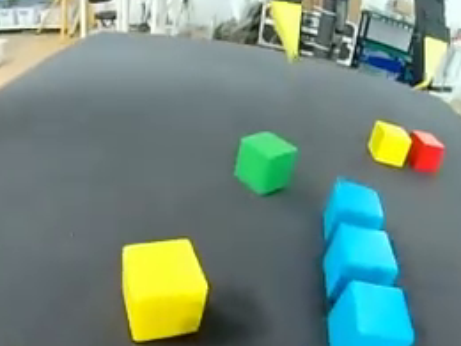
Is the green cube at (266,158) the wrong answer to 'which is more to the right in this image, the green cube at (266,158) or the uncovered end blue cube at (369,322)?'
yes
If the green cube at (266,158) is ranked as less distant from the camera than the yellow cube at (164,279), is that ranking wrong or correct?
wrong
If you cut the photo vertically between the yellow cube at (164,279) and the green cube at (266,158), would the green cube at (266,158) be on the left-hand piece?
no
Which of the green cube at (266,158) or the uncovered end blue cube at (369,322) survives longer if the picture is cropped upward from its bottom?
the green cube
